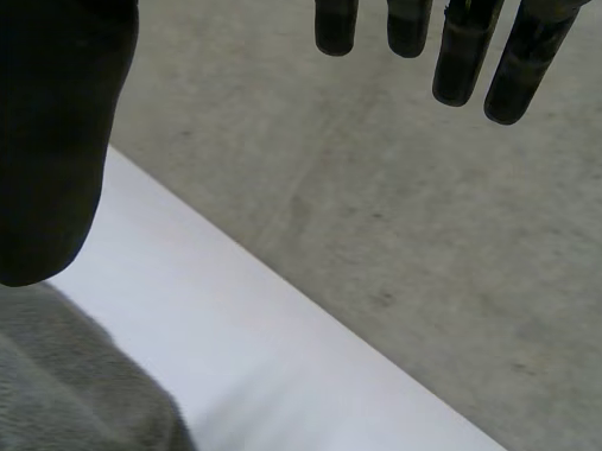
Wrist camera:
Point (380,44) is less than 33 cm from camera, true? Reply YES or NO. NO
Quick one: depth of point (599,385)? About 58.8 cm.
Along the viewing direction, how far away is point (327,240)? Depth: 70.8 cm.
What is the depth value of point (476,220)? 62.5 cm, roughly.
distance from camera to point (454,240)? About 63.9 cm from the camera.
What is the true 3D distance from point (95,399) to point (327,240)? Estimated: 45.4 cm.
